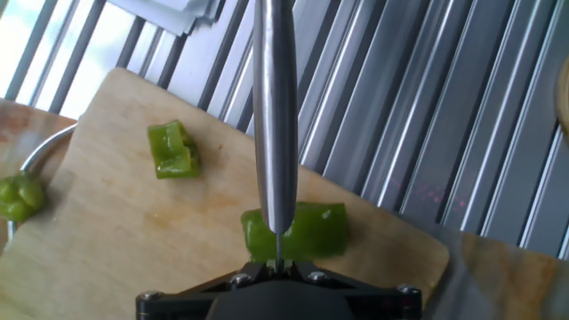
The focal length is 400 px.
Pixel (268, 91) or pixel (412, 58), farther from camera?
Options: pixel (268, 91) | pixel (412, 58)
pixel (412, 58)
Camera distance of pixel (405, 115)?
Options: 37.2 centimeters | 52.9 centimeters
37.2 centimeters
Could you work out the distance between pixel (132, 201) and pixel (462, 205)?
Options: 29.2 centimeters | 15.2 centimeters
29.2 centimeters
